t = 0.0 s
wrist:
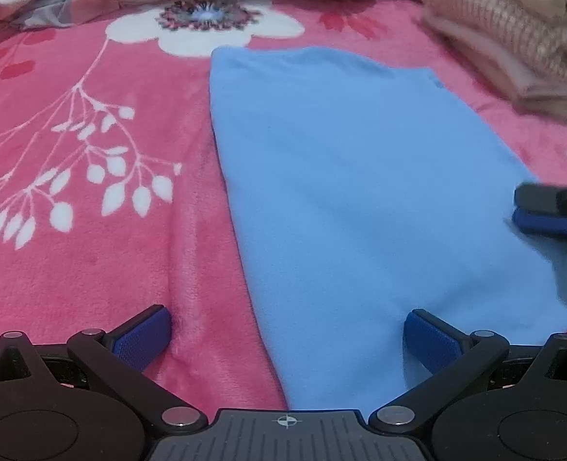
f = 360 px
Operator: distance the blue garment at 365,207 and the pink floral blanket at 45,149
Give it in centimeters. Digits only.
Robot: 22.0
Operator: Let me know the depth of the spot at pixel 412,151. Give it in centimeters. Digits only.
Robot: 23.5
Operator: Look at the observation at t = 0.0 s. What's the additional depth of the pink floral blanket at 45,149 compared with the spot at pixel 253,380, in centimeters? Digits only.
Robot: 7.3
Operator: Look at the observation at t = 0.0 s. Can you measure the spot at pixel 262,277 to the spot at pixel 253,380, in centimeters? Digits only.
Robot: 4.6
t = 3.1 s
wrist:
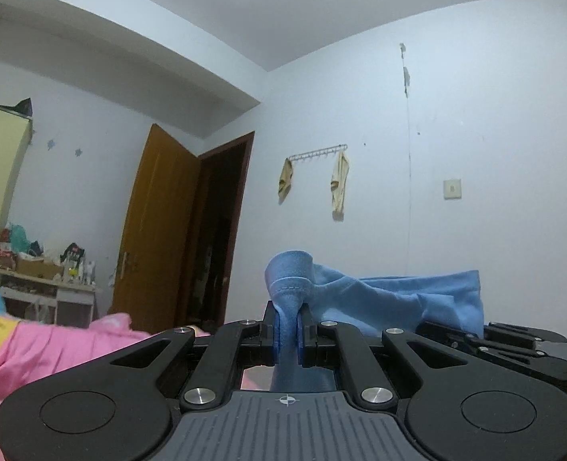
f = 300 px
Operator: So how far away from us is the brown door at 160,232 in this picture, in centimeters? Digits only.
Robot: 242.2
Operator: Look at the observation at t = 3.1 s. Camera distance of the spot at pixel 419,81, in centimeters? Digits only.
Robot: 143.1
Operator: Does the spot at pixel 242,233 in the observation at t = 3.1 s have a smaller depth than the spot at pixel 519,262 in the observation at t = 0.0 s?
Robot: no
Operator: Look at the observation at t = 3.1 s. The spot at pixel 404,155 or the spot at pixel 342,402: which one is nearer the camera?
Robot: spot at pixel 342,402
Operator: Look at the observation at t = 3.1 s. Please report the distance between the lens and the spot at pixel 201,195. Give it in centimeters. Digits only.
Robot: 293.6
